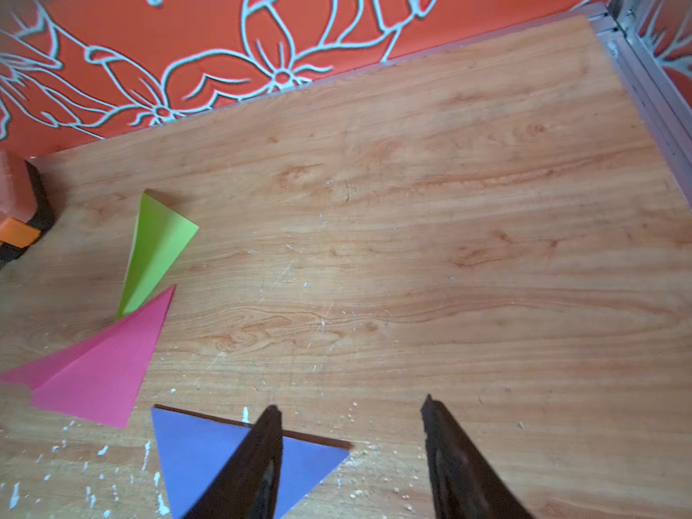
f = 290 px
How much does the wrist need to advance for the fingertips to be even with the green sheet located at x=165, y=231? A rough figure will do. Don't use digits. twenty-nine centimetres
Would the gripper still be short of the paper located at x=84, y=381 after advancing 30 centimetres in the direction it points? no
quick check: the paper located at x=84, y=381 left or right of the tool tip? left
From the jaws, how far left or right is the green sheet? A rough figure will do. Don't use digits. left: twenty-six centimetres
